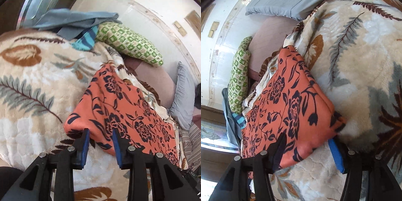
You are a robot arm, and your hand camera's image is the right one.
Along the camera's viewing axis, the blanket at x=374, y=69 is 9.3 cm out.
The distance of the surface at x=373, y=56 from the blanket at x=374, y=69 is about 2.5 cm.
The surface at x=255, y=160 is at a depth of 6.0 cm.
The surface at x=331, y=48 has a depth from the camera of 17.5 cm.
